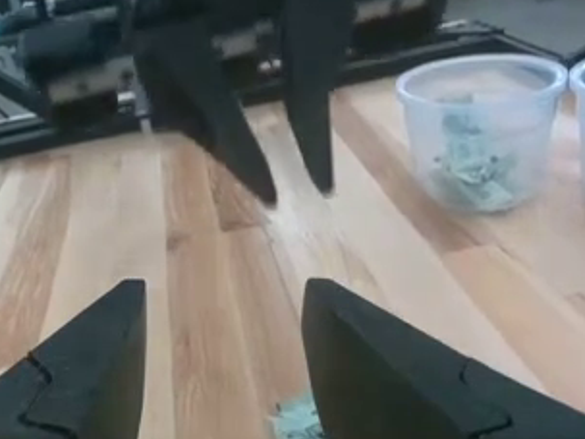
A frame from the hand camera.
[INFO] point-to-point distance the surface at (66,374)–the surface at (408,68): 75 cm.
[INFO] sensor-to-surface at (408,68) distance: 77 cm.
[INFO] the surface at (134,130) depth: 72 cm.
